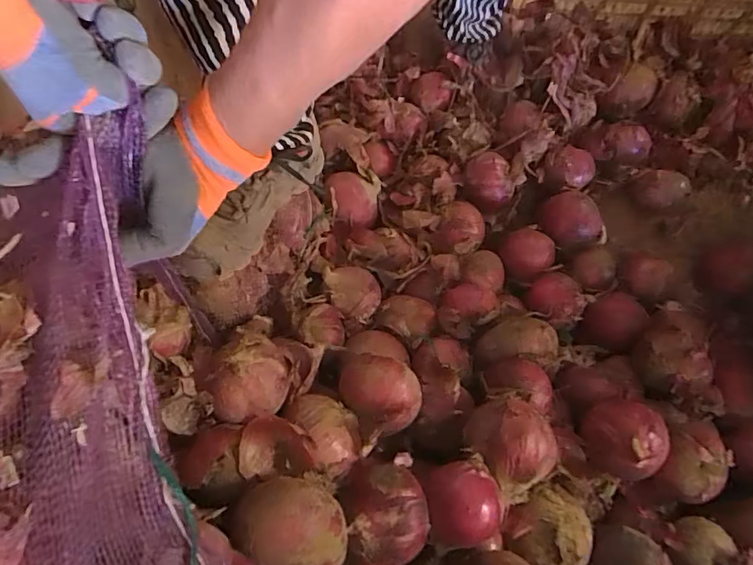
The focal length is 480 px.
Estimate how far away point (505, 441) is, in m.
0.454
